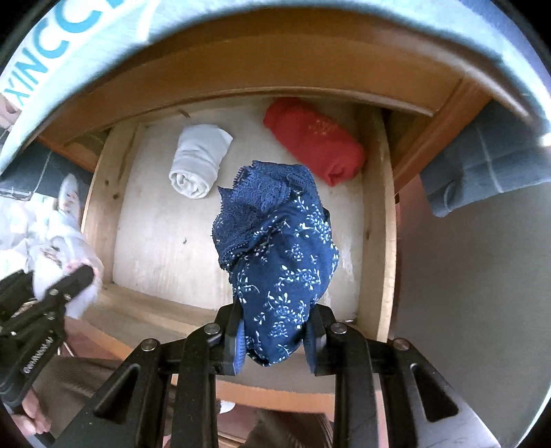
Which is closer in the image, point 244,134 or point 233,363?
point 233,363

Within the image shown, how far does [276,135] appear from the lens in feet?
0.745

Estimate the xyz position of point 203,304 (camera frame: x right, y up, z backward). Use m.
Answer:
(-0.076, -0.081, -0.210)

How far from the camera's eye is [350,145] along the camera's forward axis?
0.618 ft

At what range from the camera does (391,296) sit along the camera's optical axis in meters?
0.152

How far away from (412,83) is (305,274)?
5.29 inches

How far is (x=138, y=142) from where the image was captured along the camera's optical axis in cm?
26.3

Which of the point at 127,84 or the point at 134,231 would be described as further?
the point at 134,231

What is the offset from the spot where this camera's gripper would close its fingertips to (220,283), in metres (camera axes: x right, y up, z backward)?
(-0.056, -0.019, -0.084)

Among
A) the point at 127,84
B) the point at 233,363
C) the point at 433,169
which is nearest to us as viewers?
the point at 233,363

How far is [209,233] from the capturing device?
0.225m

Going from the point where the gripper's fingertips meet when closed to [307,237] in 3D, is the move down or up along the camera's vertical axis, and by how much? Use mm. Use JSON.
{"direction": "up", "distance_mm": 34}

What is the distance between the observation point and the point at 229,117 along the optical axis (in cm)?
25.3

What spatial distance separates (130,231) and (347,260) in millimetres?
275

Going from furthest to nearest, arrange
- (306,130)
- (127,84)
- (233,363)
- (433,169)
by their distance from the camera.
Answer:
(306,130)
(433,169)
(127,84)
(233,363)

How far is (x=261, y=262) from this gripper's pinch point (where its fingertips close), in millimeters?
54

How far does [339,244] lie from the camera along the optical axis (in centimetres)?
20.8

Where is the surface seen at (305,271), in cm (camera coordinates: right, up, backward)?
(1.3, -1.6, -8.2)

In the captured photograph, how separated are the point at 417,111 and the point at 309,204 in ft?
0.421

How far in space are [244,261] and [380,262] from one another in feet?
0.453

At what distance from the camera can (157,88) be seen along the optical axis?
11.7 centimetres

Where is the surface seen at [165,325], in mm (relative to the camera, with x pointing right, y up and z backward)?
(-108, -96, -177)

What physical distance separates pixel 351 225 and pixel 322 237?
13.8 centimetres

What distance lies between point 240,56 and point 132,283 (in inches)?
10.76

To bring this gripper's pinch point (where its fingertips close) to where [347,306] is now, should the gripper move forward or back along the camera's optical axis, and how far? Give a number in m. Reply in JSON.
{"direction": "forward", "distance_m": 0.067}

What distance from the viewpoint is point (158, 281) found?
22.1cm
